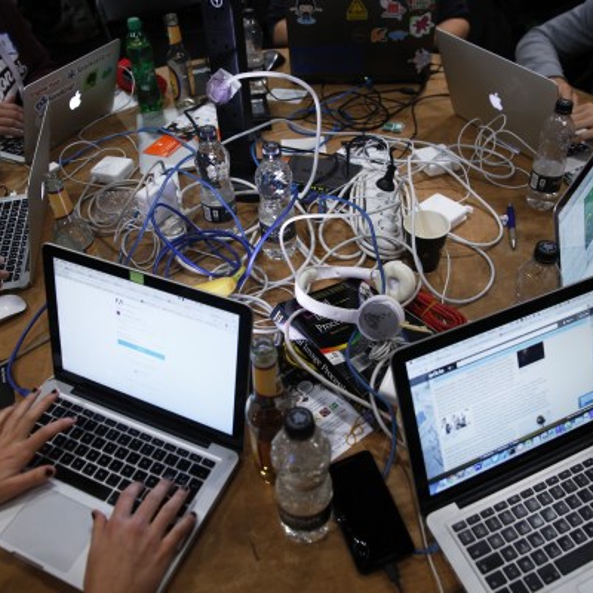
Between pixel <266, 392> and pixel <481, 300>, which is further from where the shot was taken? Answer: pixel <481, 300>
What distance separates the laptop keyboard at <116, 455> from the camera? Round it. Spell it out. Answer: eighty centimetres
how far away is the brown glass bottle at <266, 403> from the camera in this shot
Round it. Spell it out. Answer: seventy-six centimetres
For this image, determine the depth of pixel <544, 309>. Round it. Spell it out. Answer: seventy-three centimetres
